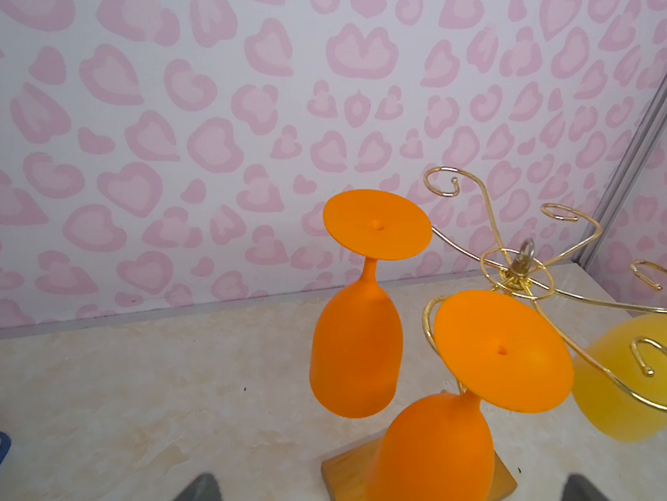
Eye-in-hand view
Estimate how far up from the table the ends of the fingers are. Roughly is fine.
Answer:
about 16 in
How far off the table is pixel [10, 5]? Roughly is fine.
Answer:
about 15 in
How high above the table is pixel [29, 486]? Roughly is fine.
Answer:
about 0 in
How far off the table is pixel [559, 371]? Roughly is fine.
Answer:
about 14 in
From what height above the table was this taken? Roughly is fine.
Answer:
about 20 in
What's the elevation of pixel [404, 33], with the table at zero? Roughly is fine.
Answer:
about 16 in
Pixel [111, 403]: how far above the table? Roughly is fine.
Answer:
about 0 in
